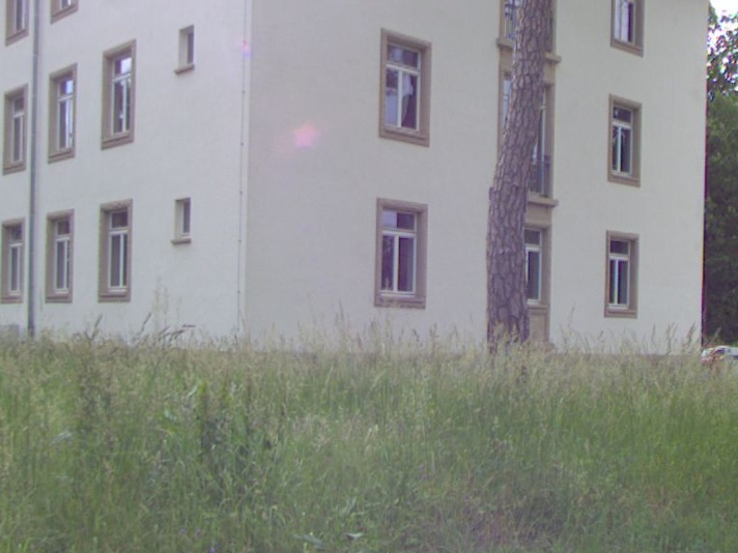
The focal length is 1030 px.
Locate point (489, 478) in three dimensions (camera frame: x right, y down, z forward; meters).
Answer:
(0.71, 1.15, 6.03)

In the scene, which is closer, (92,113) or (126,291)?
(126,291)

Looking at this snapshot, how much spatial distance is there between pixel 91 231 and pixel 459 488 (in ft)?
64.6

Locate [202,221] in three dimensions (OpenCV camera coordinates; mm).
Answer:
(-3416, -1082, 20989)

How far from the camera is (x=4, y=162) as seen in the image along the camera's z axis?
94.0 feet

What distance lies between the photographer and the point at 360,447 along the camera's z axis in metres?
5.77

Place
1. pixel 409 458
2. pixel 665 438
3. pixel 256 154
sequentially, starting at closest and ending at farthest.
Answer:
pixel 409 458 → pixel 665 438 → pixel 256 154

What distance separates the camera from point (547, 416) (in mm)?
6851

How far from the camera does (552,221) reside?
1027 inches

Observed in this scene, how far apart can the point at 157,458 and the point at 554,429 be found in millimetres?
3077

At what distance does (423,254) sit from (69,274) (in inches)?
352

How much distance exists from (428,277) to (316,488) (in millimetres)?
16919

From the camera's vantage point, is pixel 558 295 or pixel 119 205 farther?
pixel 558 295

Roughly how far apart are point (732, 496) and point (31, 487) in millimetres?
4489

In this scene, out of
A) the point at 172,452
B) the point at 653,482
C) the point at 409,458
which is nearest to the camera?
the point at 172,452

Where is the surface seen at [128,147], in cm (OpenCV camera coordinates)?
(-548, -281, 2339)

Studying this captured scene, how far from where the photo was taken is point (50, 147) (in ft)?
86.8

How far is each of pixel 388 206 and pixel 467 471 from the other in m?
16.5

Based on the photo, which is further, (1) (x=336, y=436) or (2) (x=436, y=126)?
(2) (x=436, y=126)

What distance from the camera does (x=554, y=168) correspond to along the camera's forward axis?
85.8ft

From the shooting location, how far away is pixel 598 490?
20.6 feet

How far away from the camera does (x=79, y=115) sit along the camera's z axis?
25334 millimetres

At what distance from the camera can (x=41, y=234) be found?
87.6 feet
